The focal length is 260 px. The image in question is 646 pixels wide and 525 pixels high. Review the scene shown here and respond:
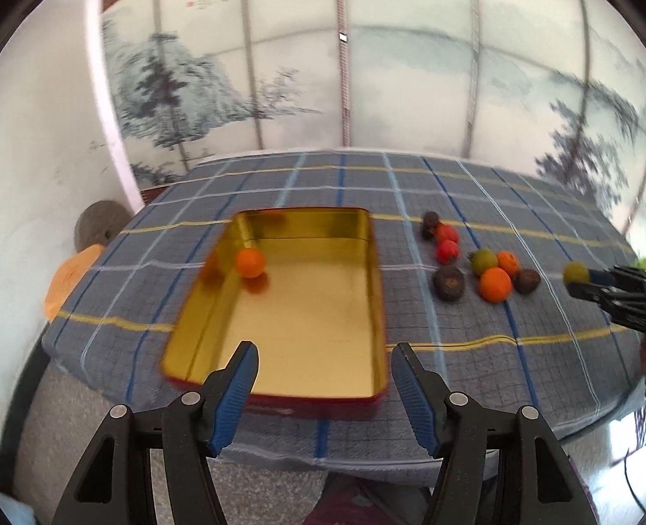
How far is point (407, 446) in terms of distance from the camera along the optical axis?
0.519 ft

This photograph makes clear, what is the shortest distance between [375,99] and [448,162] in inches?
17.46

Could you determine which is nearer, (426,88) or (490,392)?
(490,392)

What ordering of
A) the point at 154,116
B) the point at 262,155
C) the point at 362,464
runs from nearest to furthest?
the point at 362,464 < the point at 262,155 < the point at 154,116

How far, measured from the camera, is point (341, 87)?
0.835 m

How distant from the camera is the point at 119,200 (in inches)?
54.46

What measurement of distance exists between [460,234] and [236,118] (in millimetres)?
1214

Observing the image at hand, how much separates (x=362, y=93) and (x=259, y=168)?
561 mm

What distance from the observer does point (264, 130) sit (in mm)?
1149

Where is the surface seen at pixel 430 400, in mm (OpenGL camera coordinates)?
(34, -43, -70)

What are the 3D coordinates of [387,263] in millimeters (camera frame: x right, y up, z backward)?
(79, -1, -316)

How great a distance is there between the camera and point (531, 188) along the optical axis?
0.516 m

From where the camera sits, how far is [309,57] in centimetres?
80.5

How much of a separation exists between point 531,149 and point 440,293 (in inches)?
39.03

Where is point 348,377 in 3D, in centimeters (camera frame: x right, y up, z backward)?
(2.2, -9.9, -21.0)

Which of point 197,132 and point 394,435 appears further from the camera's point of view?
point 197,132

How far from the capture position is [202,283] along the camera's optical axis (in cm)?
25.0

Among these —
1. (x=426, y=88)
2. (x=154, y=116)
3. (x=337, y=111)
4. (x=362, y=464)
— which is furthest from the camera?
(x=154, y=116)

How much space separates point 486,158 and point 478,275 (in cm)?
87.3

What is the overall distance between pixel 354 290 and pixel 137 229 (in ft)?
1.459

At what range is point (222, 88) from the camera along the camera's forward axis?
3.352 feet

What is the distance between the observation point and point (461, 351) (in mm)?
217

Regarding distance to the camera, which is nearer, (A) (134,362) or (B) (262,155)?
(A) (134,362)
